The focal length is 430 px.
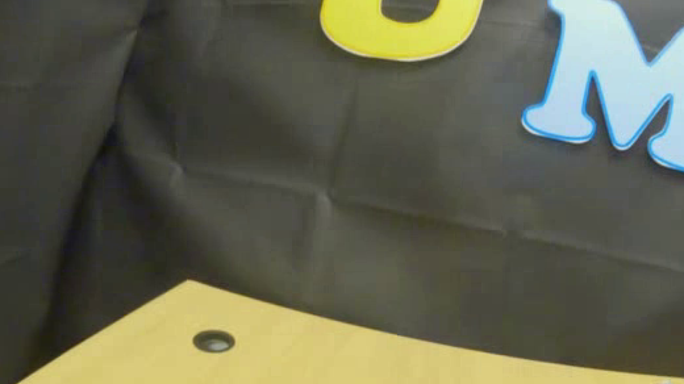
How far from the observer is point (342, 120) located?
2.710ft

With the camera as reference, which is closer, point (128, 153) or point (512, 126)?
point (512, 126)

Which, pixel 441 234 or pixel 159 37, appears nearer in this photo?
pixel 441 234

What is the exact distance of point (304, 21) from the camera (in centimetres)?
85.2

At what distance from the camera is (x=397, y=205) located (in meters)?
0.798

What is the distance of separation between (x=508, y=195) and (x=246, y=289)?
1.934ft

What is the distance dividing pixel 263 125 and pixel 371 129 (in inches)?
9.09

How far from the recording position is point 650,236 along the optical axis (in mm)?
643

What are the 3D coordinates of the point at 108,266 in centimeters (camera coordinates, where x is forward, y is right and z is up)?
(100.2, -64.9, -19.0)

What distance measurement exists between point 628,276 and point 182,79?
1091 mm

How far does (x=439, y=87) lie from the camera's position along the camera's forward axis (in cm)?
77.3

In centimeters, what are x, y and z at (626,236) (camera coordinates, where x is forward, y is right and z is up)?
(66.1, 53.4, -8.4)

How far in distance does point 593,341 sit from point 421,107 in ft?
2.099

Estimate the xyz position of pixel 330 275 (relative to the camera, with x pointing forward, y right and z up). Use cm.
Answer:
(83.6, -2.6, -18.8)

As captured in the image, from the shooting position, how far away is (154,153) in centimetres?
94.3

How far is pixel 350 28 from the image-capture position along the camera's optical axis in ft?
2.730

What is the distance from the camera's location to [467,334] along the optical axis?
76.5 centimetres

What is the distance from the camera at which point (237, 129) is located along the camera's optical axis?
2.907ft

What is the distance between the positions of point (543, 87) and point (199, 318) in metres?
0.771

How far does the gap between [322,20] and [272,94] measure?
0.206 m
